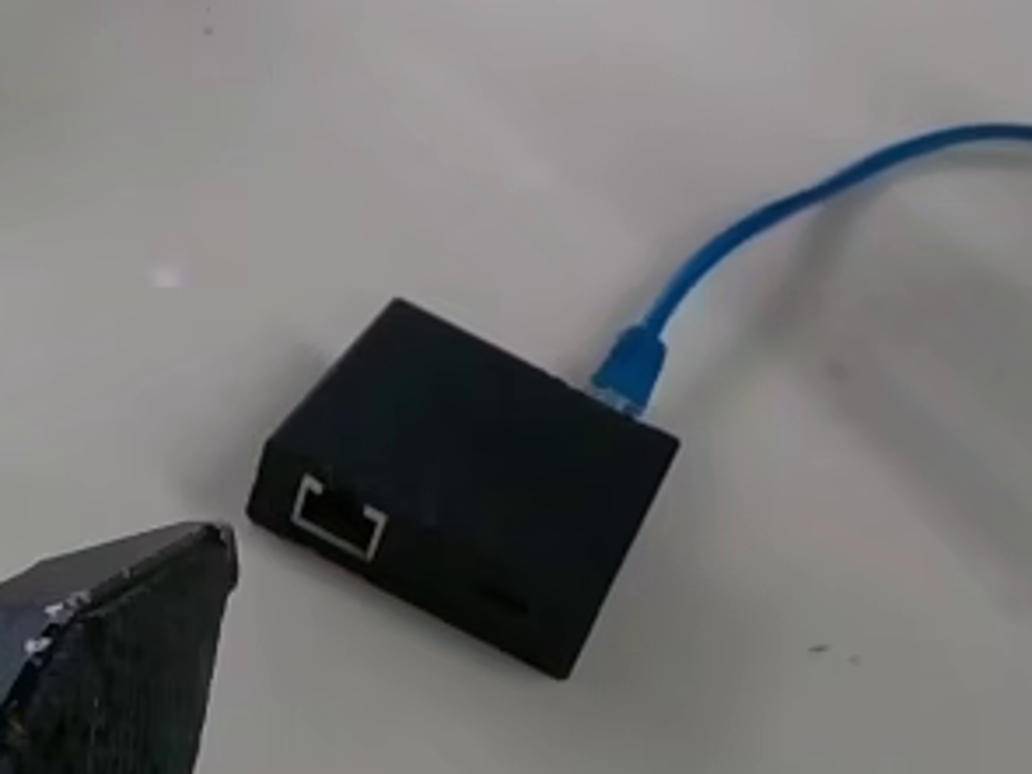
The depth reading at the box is 8 inches.
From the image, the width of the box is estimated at 2 inches.
